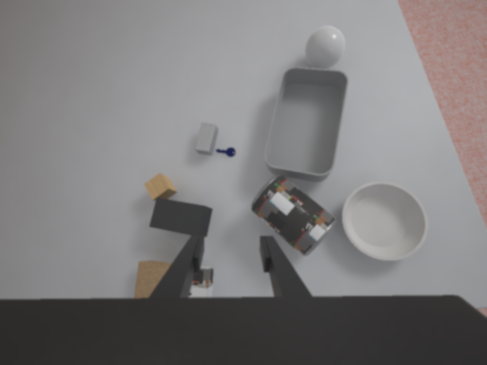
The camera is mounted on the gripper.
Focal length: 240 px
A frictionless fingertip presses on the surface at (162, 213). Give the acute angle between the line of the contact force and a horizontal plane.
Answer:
90 deg
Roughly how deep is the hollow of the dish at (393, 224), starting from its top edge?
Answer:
2.4 centimetres
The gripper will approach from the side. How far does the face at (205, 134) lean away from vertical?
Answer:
90 deg
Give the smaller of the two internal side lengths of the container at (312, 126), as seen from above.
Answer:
10.5 centimetres
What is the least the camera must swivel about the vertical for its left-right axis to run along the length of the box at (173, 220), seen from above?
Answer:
11 deg
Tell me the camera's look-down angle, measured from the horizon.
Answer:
73 deg
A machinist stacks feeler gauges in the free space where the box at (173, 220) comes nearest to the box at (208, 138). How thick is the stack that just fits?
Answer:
9.8 centimetres
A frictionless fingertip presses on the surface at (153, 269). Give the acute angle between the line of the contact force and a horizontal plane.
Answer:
69 deg
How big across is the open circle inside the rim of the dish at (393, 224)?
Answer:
10.7 centimetres
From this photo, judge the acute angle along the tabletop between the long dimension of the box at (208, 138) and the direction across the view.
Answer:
78 deg
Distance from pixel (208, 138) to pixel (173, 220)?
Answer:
15.8 centimetres
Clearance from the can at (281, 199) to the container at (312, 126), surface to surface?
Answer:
0.8 centimetres
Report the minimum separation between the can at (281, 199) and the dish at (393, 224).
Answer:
1.3 centimetres
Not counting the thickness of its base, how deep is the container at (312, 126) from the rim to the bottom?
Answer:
4.3 centimetres
